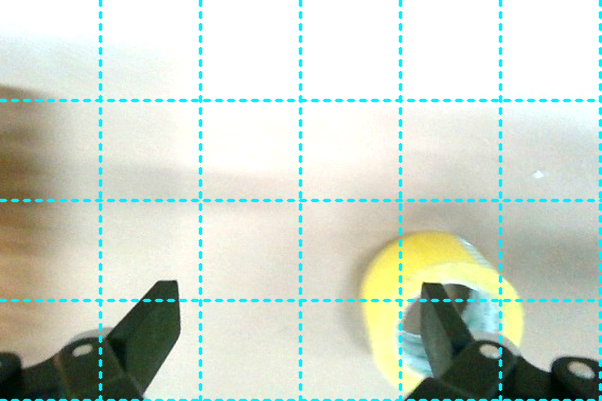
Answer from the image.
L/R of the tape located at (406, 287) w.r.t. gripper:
right
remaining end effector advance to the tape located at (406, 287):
10 cm
